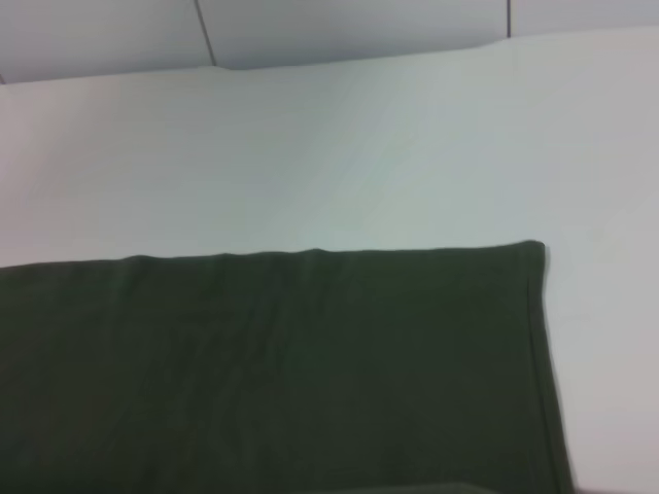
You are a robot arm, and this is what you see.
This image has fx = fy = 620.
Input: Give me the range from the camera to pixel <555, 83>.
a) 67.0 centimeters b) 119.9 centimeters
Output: a
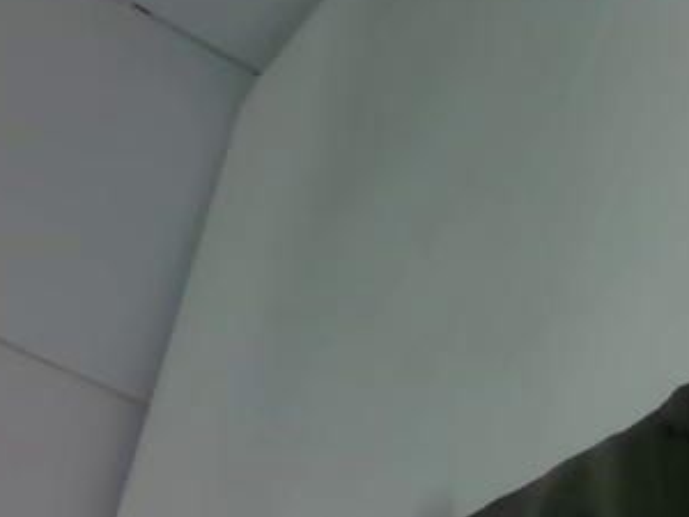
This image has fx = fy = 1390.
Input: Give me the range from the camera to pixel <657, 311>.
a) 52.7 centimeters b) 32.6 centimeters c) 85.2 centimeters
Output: a
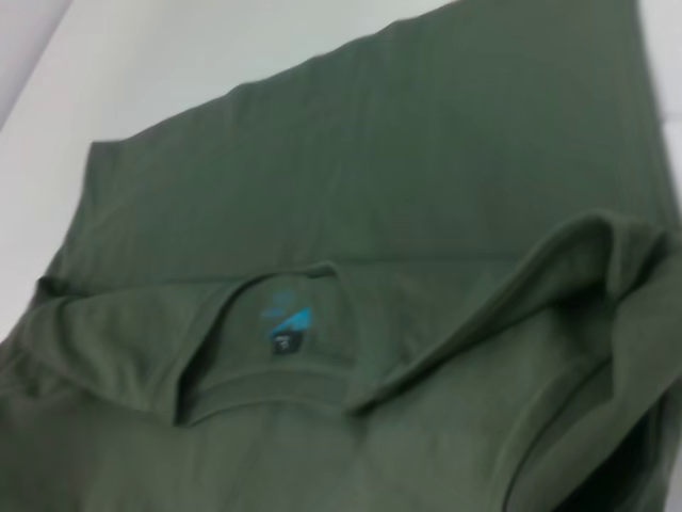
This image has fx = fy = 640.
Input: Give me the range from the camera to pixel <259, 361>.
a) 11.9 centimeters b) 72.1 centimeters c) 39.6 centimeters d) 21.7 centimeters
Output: c
